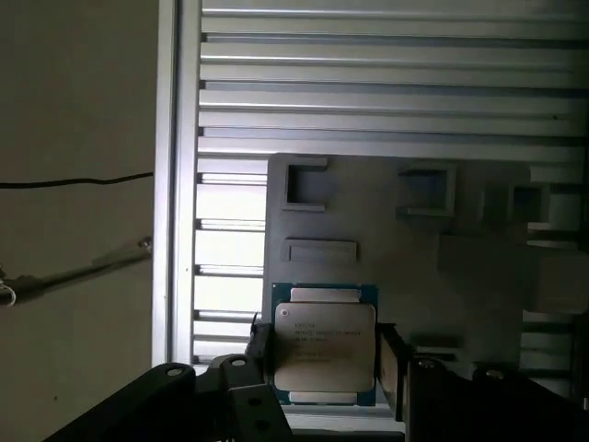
### What depth does the camera see pixel column 314, row 98 at? (in millimetres)
307 mm

### How far does the cpu @ column 324, row 345 lie from the point of view of this shot? (in millimetres)
153 mm

### Am I right that pixel column 472, row 59 is closer to the camera than pixel column 48, row 272, or not?
yes

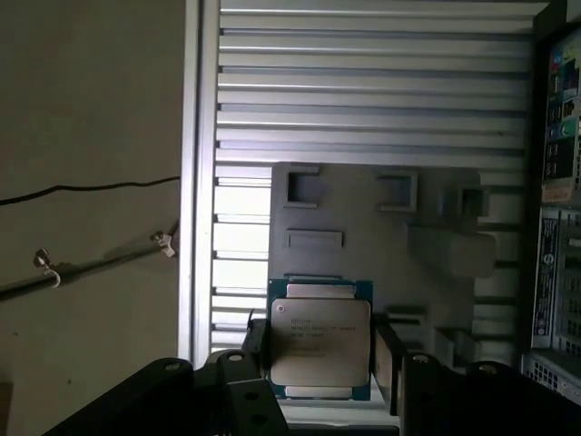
### What depth does the camera see the cpu @ column 320, row 341 at? (in millimetres)
154 mm

### How far does the grey fixture plate @ column 363, row 246 lie from the point of view of this shot? (in millimetres)
377 mm

### Am I right that pixel column 531, row 373 is closer to the camera than pixel column 146, row 54, or not?
yes

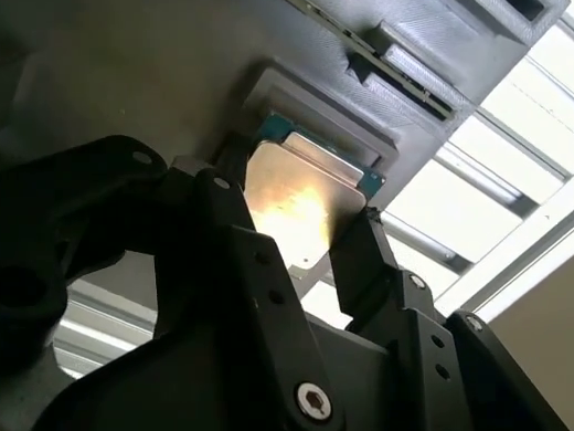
### What depth does the camera see pixel column 342, row 350 at? (in millimetres)
85 mm

### How far does pixel column 510, row 73 lie from the point of view of this shot? (in millimetres)
162 mm

### Am I right that pixel column 522, row 156 is closer to the camera than the chip @ column 300, row 201, or not?
no

